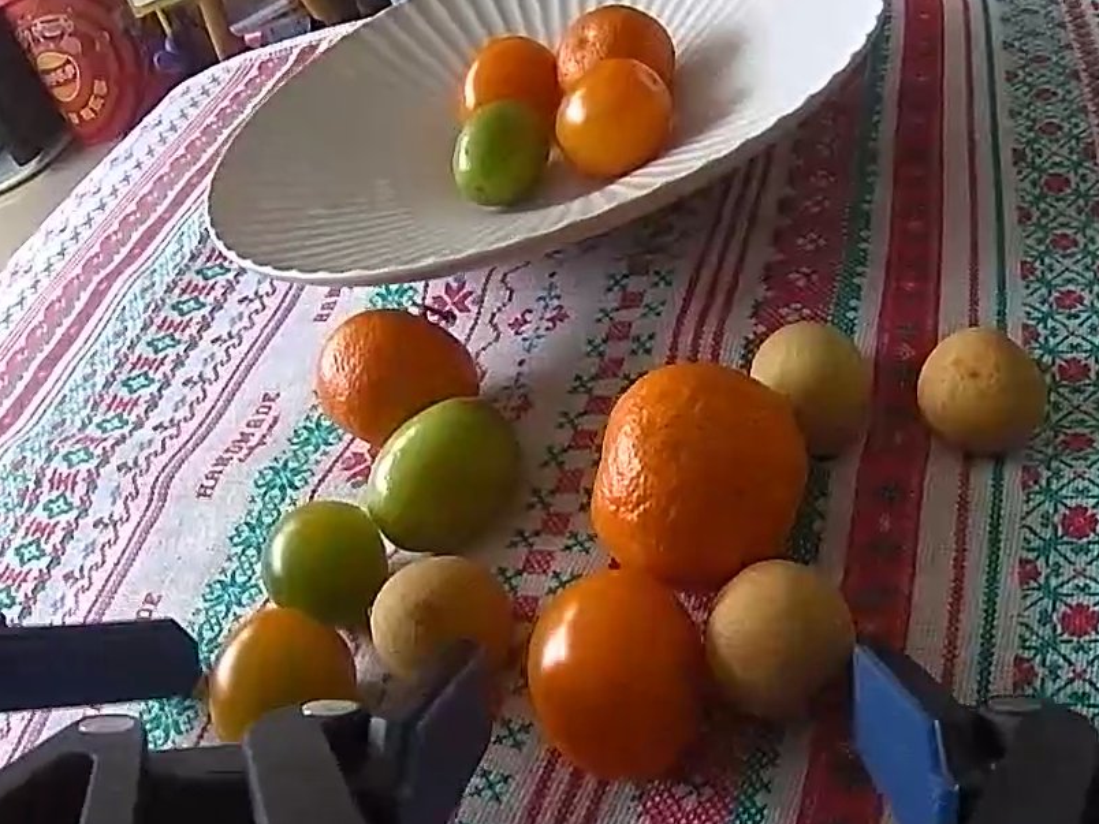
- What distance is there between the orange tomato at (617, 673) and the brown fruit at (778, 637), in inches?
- about 1.0 inches
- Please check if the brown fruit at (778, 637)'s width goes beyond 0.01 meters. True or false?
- true
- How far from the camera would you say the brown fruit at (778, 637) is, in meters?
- about 0.158 meters
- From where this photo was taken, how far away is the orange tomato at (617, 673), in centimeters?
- about 15.7 centimeters
